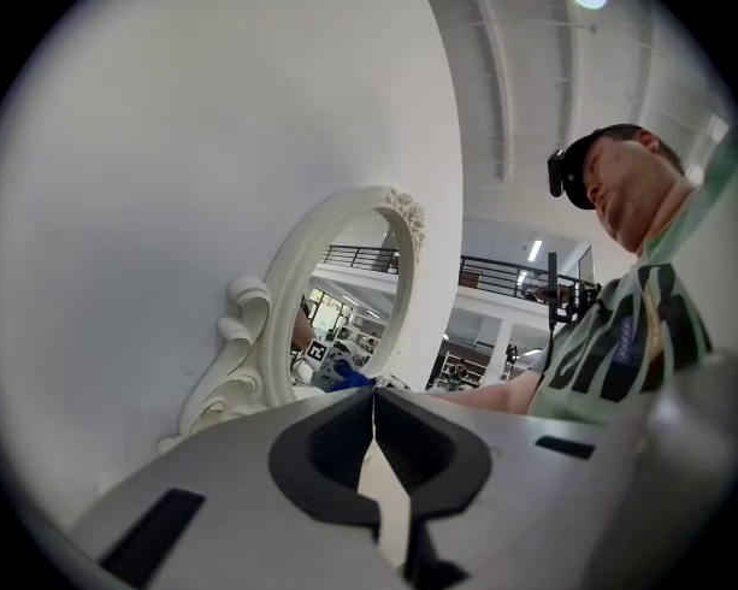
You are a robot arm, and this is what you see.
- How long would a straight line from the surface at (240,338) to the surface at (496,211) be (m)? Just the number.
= 5.84
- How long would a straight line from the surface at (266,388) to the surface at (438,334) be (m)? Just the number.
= 1.64
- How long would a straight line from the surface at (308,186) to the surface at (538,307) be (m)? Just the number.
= 4.27
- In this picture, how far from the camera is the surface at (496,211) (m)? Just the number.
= 4.12
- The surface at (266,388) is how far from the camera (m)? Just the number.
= 0.26
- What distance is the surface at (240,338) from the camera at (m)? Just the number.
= 0.22
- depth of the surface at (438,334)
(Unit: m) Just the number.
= 1.65
